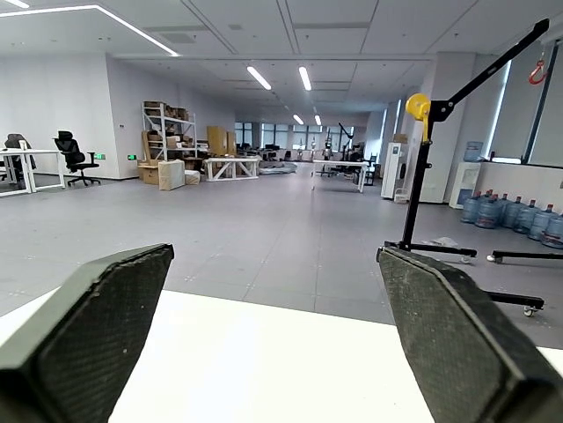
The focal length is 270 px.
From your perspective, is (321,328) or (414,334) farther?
(321,328)

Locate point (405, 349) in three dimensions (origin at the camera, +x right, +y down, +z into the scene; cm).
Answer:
(3.7, 3.5, 8.0)

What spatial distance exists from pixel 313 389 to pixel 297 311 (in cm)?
15.4

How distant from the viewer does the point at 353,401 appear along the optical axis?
0.318 metres

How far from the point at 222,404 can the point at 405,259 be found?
0.315 meters

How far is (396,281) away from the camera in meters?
0.084

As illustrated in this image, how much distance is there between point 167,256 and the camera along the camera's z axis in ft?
0.302

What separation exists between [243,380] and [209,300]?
19.0 centimetres

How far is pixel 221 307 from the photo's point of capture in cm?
48.0

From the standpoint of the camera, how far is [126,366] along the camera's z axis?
0.070 m

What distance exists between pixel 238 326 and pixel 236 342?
35 millimetres

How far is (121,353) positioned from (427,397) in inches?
3.12

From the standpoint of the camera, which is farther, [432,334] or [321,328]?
[321,328]

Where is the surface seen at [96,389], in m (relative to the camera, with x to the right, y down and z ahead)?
(-0.041, 0.035, 0.059)

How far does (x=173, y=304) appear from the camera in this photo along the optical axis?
478 mm

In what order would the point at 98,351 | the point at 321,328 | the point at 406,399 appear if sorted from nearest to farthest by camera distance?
the point at 98,351, the point at 406,399, the point at 321,328

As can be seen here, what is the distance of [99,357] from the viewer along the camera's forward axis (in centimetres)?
6.1

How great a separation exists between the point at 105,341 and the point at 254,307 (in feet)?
1.426

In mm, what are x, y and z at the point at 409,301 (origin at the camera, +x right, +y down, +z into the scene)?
(37, 20, 77)

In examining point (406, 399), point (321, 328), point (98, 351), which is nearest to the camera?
point (98, 351)

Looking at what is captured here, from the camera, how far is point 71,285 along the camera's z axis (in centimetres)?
6.0

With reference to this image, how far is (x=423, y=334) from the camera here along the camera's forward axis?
0.071 metres

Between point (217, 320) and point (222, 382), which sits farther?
point (217, 320)
